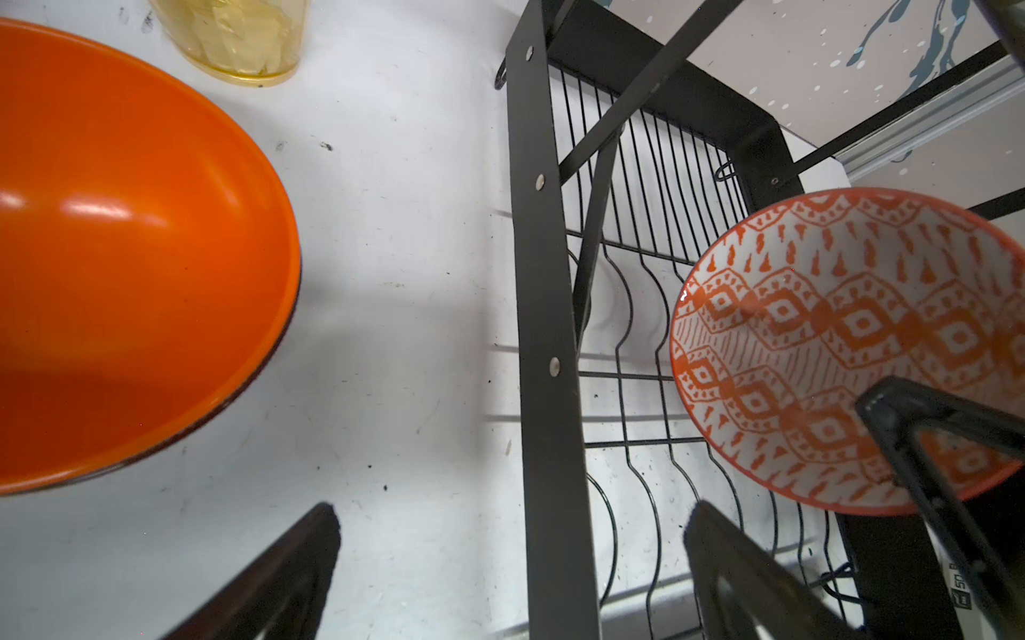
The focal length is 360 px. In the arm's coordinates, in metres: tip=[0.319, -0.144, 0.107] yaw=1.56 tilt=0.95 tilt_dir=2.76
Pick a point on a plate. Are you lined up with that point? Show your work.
Plate: pixel (151, 238)
Spot straight below the gripper: (416, 499)
Offset right in the picture ≈ -0.114 m
Offset up in the picture ≈ 0.086 m
Picture right, in the arm's axes = (cos(yaw), sin(yaw)) = (cos(1.56), sin(1.56)) = (0.011, 1.000)
Picture up, in the arm's axes = (-sin(yaw), cos(yaw)) = (-1.000, 0.011)
Move = offset right · picture right + offset up · picture up = -0.114 · (0.011, 1.000) + 0.086 · (-1.000, 0.011) = (-0.087, -0.113) m
Target = tip + move = (0.319, -0.144) + (-0.087, -0.113) = (0.232, -0.257) m
Distance to move = √((-0.087)² + (-0.113)²) = 0.143 m
Lined up (within 0.02 m)? 0.143 ≥ 0.02, so no
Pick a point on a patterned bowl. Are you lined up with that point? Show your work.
Patterned bowl: pixel (852, 287)
Spot straight below the gripper: (416, 499)
Offset right in the picture ≈ 0.158 m
Offset up in the picture ≈ 0.082 m
Picture right, in the arm's axes = (cos(yaw), sin(yaw)) = (cos(1.56), sin(1.56)) = (0.011, 1.000)
Picture up, in the arm's axes = (-sin(yaw), cos(yaw)) = (-1.000, 0.011)
Move = offset right · picture right + offset up · picture up = 0.158 · (0.011, 1.000) + 0.082 · (-1.000, 0.011) = (-0.080, 0.159) m
Target = tip + move = (0.319, -0.144) + (-0.080, 0.159) = (0.239, 0.015) m
Distance to move = √((-0.080)² + 0.159²) = 0.178 m
Lined up (within 0.02 m)? 0.178 ≥ 0.02, so no
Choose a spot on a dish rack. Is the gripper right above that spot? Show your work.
Dish rack: pixel (688, 163)
Spot straight below the gripper: (416, 499)
Offset right in the picture ≈ 0.230 m
Offset up in the picture ≈ 0.268 m
Picture right, in the arm's axes = (cos(yaw), sin(yaw)) = (cos(1.56), sin(1.56)) = (0.011, 1.000)
Picture up, in the arm's axes = (-sin(yaw), cos(yaw)) = (-1.000, 0.011)
Move = offset right · picture right + offset up · picture up = 0.230 · (0.011, 1.000) + 0.268 · (-1.000, 0.011) = (-0.265, 0.233) m
Target = tip + move = (0.319, -0.144) + (-0.265, 0.233) = (0.054, 0.089) m
Distance to move = √((-0.265)² + 0.233²) = 0.353 m
Lined up (within 0.02 m)? 0.353 ≥ 0.02, so no
